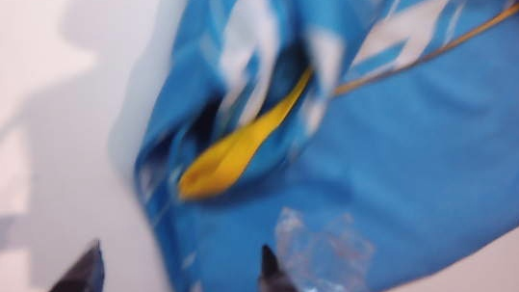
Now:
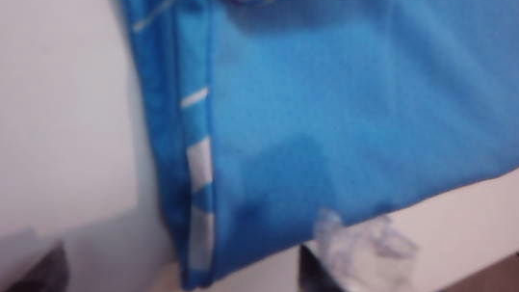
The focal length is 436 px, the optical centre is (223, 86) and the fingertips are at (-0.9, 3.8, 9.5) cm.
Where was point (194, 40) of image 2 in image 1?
[183, 230]
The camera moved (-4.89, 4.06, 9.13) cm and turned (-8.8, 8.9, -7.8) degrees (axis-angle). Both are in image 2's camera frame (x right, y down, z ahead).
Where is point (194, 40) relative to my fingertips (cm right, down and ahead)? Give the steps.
Match in image 1: (183, 230)
Lens distortion: small
Corrected for the turn = (183, 230) rotated by (8.8, -8.9, 7.8) degrees = (101, 151)
Shift in y = 151 - 40 = 111 px
Pixels from centre = 151 - 86 = 65 px
Depth = (focal length * move down - pixels from centre * move ahead) / shift = (436 * 4.06 - 65 * 9.13) / 111 = (1770.16 - 593.45) / 111 = 1176.71 / 111 = 10.6 cm
Right of the camera = (x - centre x) * depth / focal length = (194 - 223) * 10.6 / 436 = -0.7 cm
Down from the camera = (y - centre y) * depth / focal length = (40 - 86) * 10.6 / 436 = -1.1 cm
Offset = (right, down, depth) - fingertips = (-0.7, -1.1, 10.6) - (-0.9, 3.8, 9.5) = (0.2, -4.9, 1.1) cm
Would the fingertips close on that exact spot? no
